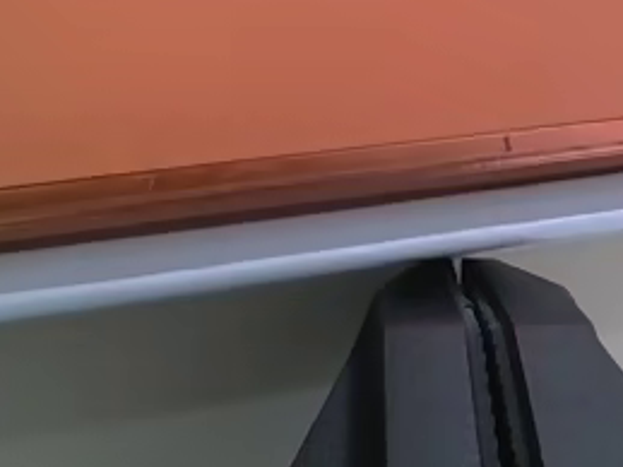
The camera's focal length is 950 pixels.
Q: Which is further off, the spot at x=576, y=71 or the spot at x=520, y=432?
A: spot at x=576, y=71
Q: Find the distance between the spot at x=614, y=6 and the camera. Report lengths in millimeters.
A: 91
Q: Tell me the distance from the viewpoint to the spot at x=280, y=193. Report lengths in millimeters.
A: 83
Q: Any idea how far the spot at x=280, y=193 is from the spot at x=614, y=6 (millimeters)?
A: 38
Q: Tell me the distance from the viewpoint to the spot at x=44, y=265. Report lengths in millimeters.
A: 81
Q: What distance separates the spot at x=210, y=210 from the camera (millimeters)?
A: 82
